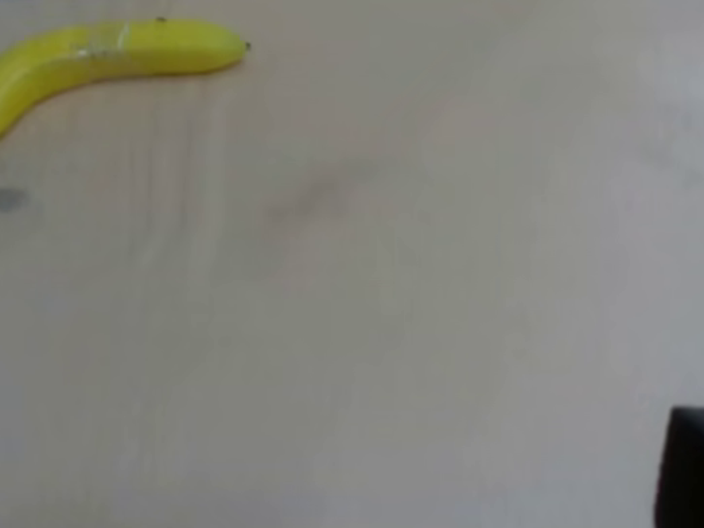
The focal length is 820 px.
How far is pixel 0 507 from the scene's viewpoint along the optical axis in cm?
39.1

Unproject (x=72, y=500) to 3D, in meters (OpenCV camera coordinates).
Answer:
(-0.131, 0.111, 0.391)

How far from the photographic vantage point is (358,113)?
1.765ft

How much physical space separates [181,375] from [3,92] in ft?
0.784

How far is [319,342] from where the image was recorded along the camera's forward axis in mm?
435

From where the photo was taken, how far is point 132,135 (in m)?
0.538

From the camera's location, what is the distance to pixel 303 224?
485 mm

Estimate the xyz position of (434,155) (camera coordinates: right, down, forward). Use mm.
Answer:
(51, -67, 512)

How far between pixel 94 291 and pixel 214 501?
5.75 inches

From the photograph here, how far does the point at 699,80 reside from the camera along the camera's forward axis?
0.539 m

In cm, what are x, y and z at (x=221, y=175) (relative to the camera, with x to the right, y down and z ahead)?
(-8.0, -5.4, 51.2)

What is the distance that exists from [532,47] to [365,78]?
11.6 cm

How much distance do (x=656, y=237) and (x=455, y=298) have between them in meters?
0.121

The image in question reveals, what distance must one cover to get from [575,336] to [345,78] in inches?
9.45

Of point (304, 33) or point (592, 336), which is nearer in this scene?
point (592, 336)

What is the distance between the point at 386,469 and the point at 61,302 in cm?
20.4

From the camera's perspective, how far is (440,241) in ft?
1.546

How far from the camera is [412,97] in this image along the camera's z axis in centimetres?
54.4

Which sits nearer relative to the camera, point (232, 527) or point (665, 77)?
point (232, 527)

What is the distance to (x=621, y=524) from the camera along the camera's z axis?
14.48 inches
